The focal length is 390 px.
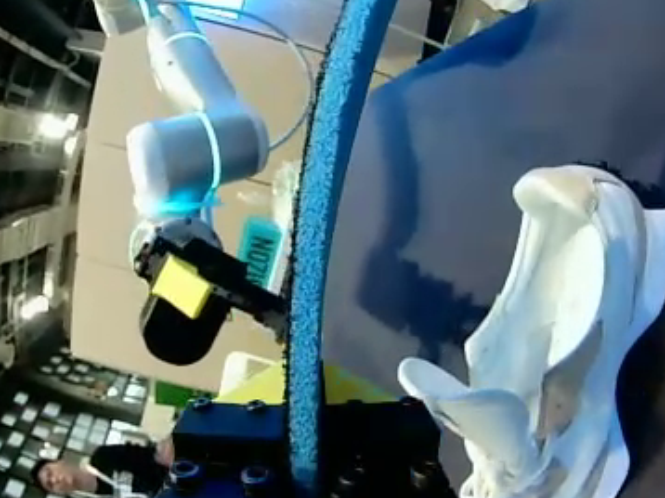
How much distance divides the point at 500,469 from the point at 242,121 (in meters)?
0.442

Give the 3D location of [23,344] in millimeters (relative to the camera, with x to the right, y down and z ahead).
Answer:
(-5807, 2008, 5623)

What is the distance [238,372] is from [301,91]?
64.46 inches

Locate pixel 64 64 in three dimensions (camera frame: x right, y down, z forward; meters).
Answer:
(-4.202, -2.821, 4.590)

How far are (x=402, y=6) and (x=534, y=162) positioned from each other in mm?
2235

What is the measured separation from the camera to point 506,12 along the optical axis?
1492 mm

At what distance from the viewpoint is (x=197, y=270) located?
30.2 centimetres

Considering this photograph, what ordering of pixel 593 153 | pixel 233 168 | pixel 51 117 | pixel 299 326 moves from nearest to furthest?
pixel 299 326, pixel 593 153, pixel 233 168, pixel 51 117

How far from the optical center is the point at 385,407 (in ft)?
0.278

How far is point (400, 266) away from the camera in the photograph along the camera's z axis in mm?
571

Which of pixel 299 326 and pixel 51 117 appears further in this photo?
pixel 51 117

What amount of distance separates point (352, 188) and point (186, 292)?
60.3cm

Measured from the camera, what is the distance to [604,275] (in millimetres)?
168

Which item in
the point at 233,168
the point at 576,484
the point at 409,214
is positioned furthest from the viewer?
the point at 409,214

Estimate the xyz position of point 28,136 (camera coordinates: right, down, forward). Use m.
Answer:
(-4.695, -1.637, 4.559)

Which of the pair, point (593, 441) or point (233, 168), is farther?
point (233, 168)

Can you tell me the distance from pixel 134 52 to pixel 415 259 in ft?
6.592

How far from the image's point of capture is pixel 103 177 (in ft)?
6.559

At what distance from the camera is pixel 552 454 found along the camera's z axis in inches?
6.59

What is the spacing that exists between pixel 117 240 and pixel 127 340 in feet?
2.358

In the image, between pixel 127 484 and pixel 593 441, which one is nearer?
pixel 593 441

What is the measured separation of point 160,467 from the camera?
1.629 meters

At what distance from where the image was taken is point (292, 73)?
1.980 m
